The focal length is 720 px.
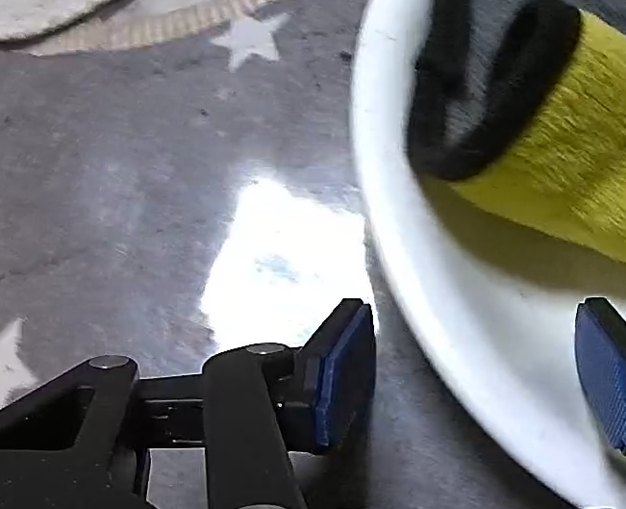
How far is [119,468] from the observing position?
0.274 feet

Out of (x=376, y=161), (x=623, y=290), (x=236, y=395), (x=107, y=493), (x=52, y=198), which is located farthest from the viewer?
(x=52, y=198)

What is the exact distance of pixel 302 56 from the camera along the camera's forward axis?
0.691 ft

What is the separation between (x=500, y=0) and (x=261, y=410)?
120 millimetres

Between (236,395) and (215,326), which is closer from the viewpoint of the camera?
(236,395)

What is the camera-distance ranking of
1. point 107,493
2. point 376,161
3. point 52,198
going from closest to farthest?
1. point 107,493
2. point 376,161
3. point 52,198

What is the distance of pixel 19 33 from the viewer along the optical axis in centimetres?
22.0

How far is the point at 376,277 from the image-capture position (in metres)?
0.18

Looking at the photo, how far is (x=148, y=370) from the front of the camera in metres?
0.18

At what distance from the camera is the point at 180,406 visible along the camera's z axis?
0.338ft

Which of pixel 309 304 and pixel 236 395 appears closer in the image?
pixel 236 395

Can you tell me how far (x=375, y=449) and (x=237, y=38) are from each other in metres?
0.13

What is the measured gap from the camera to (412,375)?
175 millimetres

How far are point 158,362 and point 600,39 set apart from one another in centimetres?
13.1

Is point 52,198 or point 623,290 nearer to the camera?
point 623,290

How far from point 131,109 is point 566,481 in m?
0.16

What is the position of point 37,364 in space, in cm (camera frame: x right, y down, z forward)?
(-7.6, 3.1, 18.4)

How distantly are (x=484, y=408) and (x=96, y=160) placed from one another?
13.2cm

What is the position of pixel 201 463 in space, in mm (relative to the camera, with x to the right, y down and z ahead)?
(-28, 51, 169)

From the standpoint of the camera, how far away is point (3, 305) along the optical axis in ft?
0.63

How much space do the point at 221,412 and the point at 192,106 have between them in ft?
0.44

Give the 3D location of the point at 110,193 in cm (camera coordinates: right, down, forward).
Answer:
(-5.8, -1.6, 20.0)

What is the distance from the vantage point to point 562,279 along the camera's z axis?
6.76 inches
